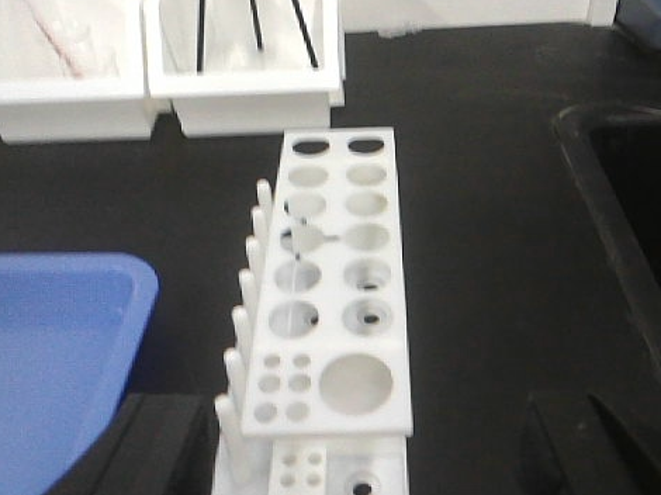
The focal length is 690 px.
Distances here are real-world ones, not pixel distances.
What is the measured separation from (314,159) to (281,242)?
0.253 feet

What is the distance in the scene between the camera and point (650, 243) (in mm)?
694

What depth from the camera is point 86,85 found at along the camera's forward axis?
0.581 meters

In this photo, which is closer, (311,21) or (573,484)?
(573,484)

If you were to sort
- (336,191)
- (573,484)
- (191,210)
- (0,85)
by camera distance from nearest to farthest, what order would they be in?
(573,484), (336,191), (191,210), (0,85)

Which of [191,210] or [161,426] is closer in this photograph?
[161,426]

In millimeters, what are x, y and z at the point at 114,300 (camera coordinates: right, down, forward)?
(-138, 34, 458)

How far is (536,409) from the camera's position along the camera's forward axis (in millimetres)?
105

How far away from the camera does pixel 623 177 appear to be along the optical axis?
0.643 m

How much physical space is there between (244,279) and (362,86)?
36.6 cm

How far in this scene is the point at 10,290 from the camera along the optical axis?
1.522 feet

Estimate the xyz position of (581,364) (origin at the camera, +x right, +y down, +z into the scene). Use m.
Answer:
(0.150, 0.070, 0.408)

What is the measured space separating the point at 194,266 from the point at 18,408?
0.143 meters

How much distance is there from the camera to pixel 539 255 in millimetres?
484

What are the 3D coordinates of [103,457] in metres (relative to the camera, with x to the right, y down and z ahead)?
(-0.032, 0.030, 0.101)

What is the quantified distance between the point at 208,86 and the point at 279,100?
0.059 metres

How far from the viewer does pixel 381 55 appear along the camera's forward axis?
2.412 feet

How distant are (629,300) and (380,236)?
192 mm

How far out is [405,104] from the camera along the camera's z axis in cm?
65.3

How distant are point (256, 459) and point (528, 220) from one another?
0.910 feet

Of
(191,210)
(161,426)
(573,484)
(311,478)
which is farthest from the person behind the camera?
(191,210)

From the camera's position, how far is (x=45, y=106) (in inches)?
23.75

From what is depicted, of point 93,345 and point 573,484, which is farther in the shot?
point 93,345
